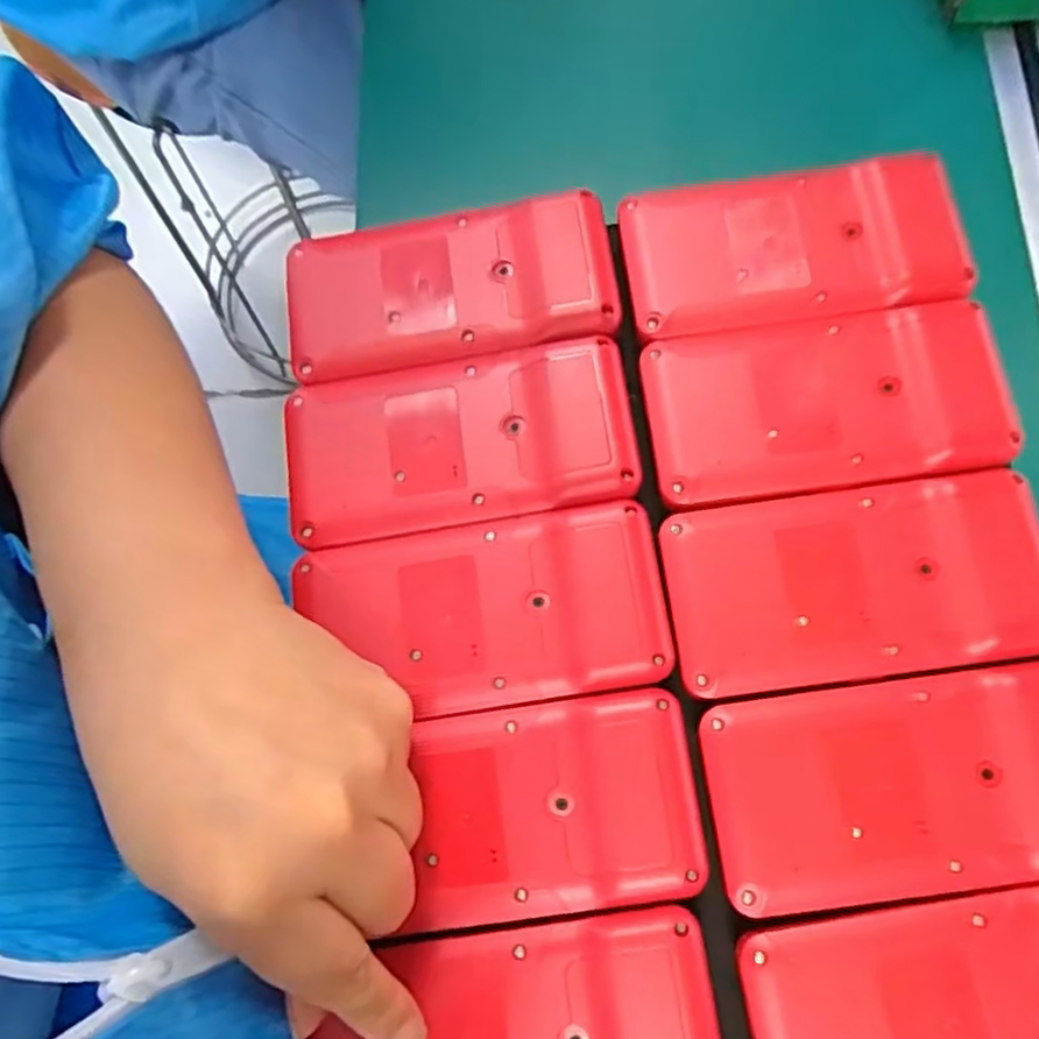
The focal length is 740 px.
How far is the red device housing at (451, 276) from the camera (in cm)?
27.2
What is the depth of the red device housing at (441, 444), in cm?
25.5
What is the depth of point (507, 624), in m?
0.233
